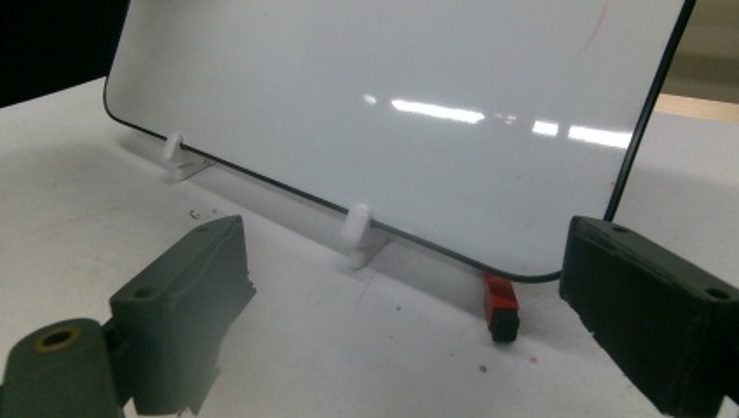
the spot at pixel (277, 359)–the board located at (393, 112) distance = 12.9 cm
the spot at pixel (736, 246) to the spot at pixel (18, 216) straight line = 44.9 cm
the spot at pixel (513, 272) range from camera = 16.1 cm
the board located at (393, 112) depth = 19.2 cm
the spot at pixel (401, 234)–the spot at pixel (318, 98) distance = 9.2 cm
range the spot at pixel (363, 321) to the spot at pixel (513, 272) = 7.2 cm
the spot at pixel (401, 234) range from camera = 18.5 cm
